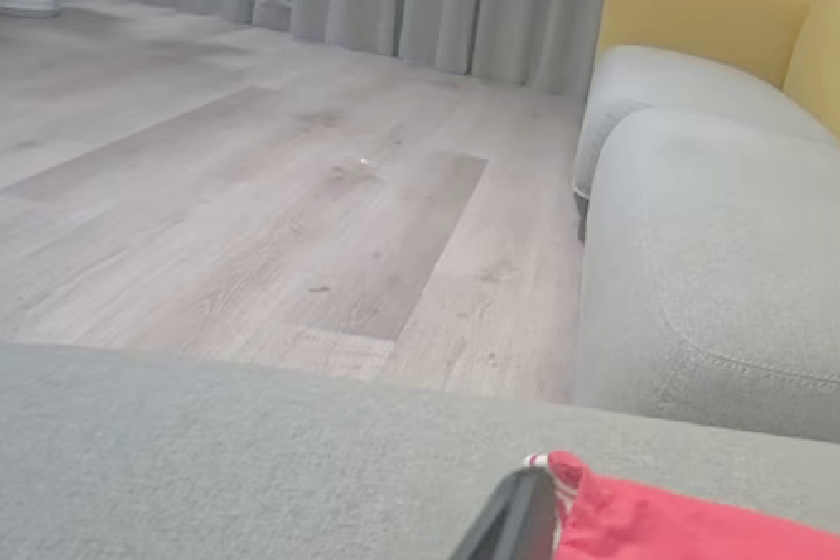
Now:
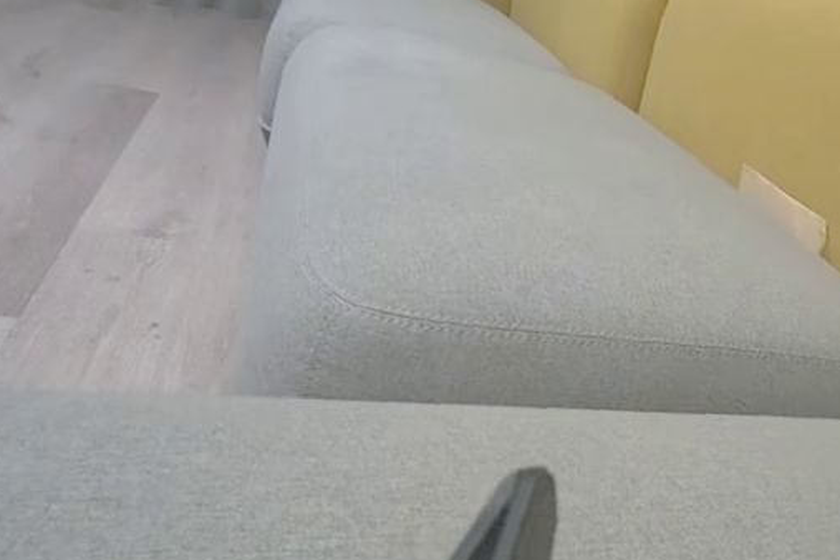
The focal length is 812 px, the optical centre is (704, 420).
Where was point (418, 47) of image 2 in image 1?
[720, 126]
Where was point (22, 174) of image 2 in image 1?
[392, 226]
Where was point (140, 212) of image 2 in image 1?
[477, 261]
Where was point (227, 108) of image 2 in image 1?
[540, 173]
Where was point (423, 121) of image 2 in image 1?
[736, 196]
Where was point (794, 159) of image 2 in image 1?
out of view
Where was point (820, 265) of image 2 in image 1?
out of view
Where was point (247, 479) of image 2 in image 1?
[684, 477]
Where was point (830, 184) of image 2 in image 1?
out of view
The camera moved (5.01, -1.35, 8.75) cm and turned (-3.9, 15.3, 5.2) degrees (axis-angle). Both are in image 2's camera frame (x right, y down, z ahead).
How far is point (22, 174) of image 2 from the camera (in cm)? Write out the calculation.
Same point in image 1: (392, 226)
Lens distortion: too large to triangulate
Depth ≈ 129.3 cm
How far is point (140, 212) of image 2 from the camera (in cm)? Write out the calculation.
Same point in image 1: (477, 261)
Lens distortion: too large to triangulate
Depth ≈ 130.1 cm
